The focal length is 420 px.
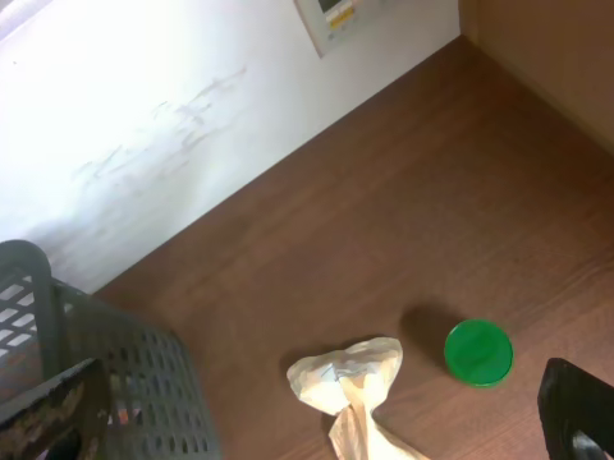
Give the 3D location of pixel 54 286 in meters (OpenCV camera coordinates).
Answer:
(-0.236, 0.053, 0.400)

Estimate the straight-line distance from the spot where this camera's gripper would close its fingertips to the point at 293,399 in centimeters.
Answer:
48.0

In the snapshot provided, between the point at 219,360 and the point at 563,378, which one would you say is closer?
the point at 563,378

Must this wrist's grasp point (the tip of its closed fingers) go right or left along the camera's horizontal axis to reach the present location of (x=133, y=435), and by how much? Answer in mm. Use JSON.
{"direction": "left", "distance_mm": 168}

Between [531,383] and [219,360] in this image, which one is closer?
[531,383]

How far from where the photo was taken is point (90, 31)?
0.431 meters

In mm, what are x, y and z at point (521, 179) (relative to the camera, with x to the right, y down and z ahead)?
(288, -68, 542)

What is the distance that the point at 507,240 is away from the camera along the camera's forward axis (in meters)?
0.517

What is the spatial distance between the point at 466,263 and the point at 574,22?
1.002 ft

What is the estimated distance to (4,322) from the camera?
1.605 ft

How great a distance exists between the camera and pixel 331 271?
0.588 metres

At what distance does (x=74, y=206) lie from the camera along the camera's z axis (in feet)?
1.915

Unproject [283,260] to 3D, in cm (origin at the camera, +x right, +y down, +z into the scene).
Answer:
(-3.4, 4.5, 62.3)

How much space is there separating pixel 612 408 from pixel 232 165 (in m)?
0.628

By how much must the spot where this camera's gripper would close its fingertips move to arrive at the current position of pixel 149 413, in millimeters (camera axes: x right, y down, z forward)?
(-170, 159, 349)

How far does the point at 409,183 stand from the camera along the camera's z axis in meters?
0.598

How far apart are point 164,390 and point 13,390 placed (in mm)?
240

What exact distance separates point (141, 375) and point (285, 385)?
7.10 inches

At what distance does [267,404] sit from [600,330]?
1.343ft

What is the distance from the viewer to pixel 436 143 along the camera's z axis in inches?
23.93

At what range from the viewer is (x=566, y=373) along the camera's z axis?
0.082 metres

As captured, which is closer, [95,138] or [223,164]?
[95,138]

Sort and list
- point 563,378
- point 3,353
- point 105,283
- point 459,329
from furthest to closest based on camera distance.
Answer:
point 105,283, point 3,353, point 459,329, point 563,378

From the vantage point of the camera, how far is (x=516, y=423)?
43.9cm

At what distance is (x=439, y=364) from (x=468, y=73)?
0.444 meters

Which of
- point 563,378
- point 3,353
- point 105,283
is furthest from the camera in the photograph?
point 105,283

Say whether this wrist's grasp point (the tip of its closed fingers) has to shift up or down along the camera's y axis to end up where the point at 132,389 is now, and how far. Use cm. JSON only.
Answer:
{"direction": "down", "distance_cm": 13.0}
